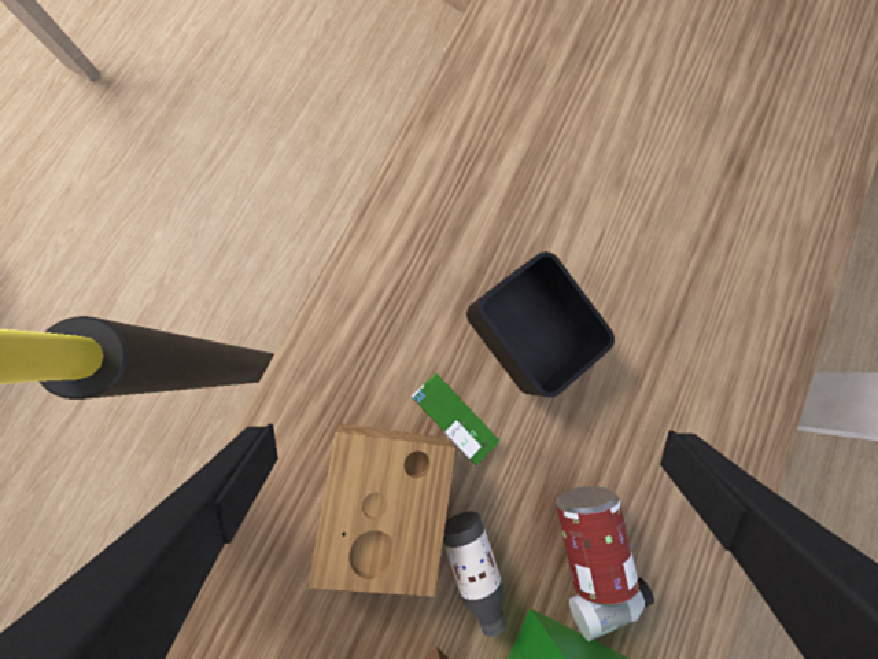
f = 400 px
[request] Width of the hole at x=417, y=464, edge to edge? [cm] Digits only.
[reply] 2.8
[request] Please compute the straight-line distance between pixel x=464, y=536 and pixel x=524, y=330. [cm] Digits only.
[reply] 25.9
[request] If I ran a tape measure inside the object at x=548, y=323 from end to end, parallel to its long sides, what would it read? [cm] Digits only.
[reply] 13.5
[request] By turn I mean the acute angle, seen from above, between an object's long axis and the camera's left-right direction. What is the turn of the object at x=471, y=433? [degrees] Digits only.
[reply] 46
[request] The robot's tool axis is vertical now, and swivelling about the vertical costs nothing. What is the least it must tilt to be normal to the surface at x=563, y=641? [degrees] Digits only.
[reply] 90
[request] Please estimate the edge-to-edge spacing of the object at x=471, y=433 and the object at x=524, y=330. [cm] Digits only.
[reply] 6.7
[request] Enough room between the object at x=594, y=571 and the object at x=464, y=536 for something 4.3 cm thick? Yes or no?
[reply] Yes.
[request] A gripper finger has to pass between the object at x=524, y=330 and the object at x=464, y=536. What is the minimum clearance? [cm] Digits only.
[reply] 15.7
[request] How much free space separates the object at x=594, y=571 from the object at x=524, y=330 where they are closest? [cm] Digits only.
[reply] 12.9
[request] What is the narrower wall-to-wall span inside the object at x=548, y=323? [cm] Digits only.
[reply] 11.2
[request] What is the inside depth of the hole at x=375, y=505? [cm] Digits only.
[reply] 0.5
